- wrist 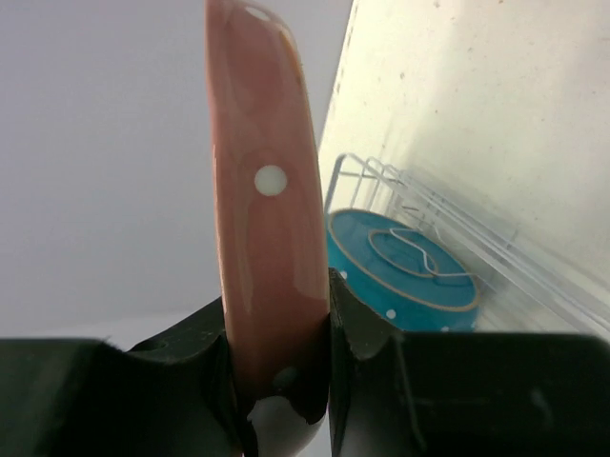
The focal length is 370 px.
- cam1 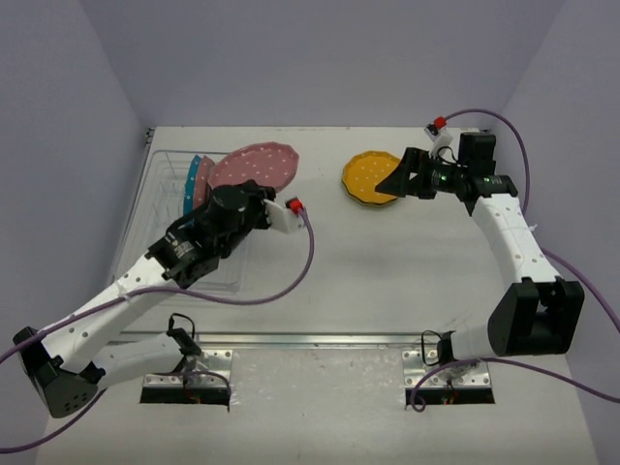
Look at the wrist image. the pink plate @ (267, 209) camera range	8.4 cm
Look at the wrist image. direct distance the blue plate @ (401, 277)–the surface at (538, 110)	20.7 cm
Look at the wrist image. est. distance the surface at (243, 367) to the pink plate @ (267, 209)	3.7 cm
